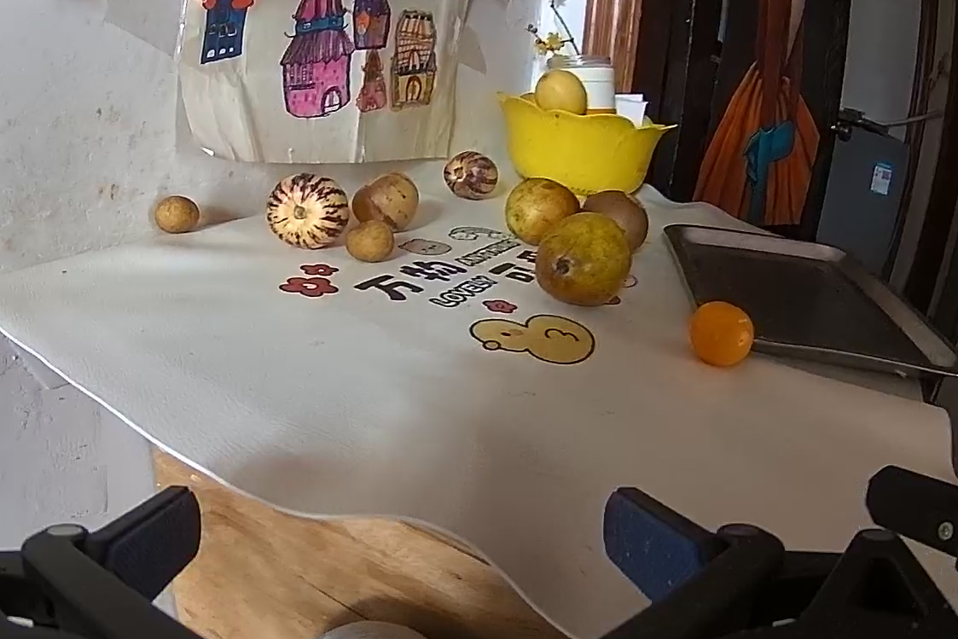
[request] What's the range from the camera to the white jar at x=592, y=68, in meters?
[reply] 0.643 m
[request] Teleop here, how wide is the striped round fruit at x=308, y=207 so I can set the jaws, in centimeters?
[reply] 5.3 cm
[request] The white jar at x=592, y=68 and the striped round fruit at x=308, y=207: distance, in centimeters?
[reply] 43.5 cm
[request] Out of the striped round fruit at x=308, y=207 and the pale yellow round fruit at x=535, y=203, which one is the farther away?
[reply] The pale yellow round fruit
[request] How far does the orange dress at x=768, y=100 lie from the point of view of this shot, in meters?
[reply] 1.083 m
